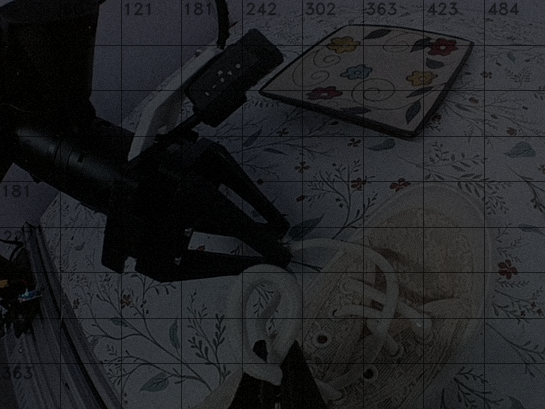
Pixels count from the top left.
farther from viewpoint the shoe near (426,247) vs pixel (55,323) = Pixel (55,323).
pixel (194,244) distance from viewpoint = 26.0 centimetres.
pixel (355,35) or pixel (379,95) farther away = Pixel (355,35).
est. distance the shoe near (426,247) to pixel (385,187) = 8.8 centimetres.
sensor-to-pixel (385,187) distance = 22.0 centimetres.
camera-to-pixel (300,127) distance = 30.3 centimetres.
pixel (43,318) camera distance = 27.9 centimetres.
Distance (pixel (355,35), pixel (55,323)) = 56.9 centimetres.
